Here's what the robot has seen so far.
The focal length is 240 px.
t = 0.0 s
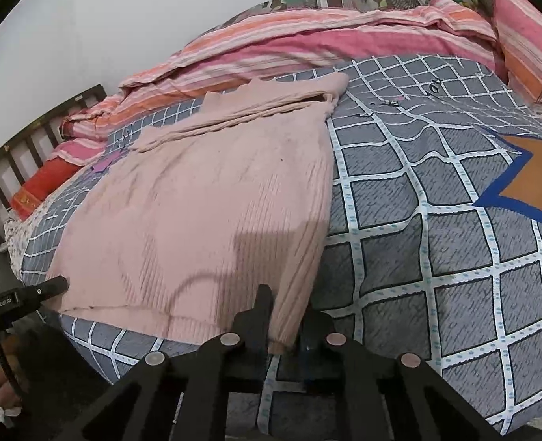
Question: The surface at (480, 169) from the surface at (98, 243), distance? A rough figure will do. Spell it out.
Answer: three hundred seven millimetres

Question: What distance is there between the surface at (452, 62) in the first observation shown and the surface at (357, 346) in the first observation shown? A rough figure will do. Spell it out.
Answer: five hundred three millimetres

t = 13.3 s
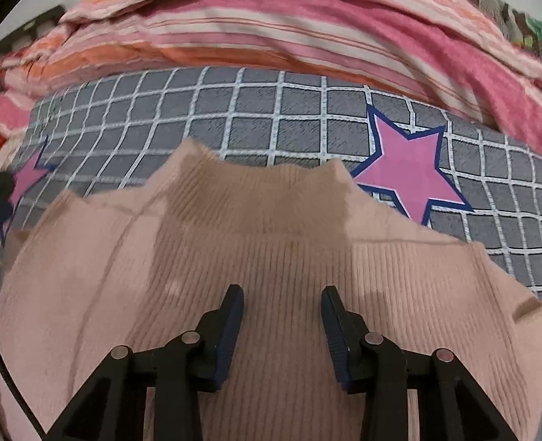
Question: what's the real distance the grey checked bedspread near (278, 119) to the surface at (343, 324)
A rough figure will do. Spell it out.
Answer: one hundred seventy-six millimetres

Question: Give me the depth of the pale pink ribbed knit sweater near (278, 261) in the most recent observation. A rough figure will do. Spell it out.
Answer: one hundred twenty-seven millimetres

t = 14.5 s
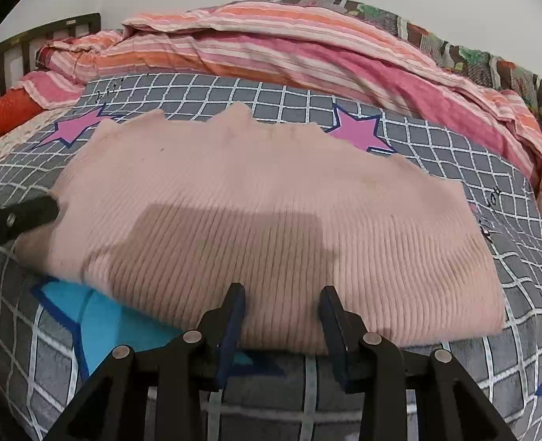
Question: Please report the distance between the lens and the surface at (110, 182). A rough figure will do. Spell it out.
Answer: one hundred forty-two millimetres

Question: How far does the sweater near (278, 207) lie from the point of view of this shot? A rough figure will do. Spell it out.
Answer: one hundred forty-seven millimetres

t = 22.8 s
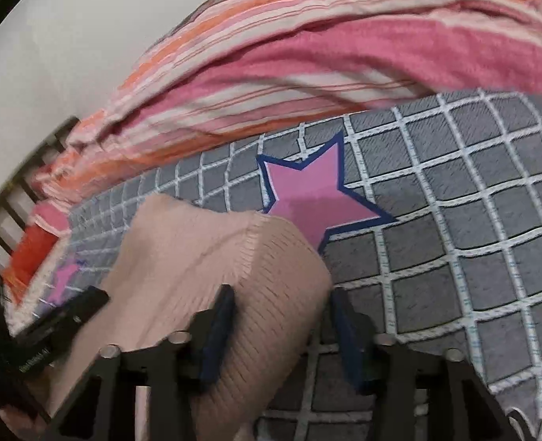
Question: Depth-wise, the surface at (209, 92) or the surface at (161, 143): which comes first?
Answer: the surface at (209, 92)

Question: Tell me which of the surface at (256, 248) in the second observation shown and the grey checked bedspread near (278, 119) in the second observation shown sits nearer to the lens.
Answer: the surface at (256, 248) in the second observation shown

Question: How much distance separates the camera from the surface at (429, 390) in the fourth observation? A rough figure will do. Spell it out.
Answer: fifty-five millimetres

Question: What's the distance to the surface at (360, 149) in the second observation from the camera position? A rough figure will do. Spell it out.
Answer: one hundred eighty-seven millimetres

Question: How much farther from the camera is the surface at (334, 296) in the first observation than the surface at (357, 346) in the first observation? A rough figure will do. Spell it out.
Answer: forty millimetres

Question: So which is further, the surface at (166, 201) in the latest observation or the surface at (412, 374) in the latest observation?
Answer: the surface at (166, 201) in the latest observation

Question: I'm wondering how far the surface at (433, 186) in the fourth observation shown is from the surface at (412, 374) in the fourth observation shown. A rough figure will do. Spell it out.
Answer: one hundred thirty-three millimetres

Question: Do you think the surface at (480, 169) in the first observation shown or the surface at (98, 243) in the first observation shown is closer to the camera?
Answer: the surface at (480, 169) in the first observation shown

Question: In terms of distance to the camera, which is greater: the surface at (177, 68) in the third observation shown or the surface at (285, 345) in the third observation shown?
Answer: the surface at (177, 68) in the third observation shown

